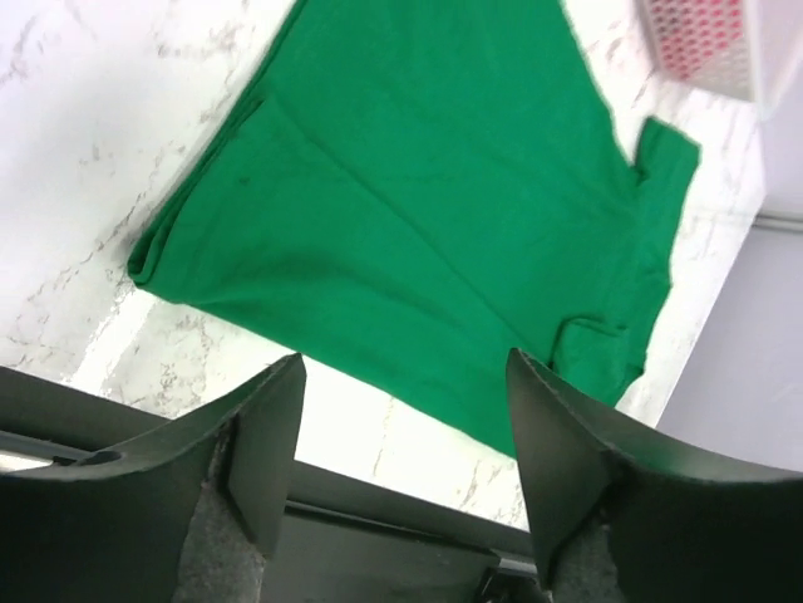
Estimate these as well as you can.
Q: Which direction, left or right, aligns the end effector with the white lattice basket at pixel [737, 49]?
[A] right
[B] left
A: A
Q: At what distance from the camera does the green cloth at pixel [414, 204] appear?
[A] 15.7 cm
[B] 33.0 cm
A: B
Q: Looking down the gripper's axis, how far ahead of the tips is the white lattice basket at pixel [737, 49]?
[A] 130.3 cm
[B] 66.4 cm
[C] 33.8 cm
A: C
Q: Does the extended centerline of the gripper come within 4.1 cm of the green cloth at pixel [414, 204]?
[A] No
[B] Yes
A: A
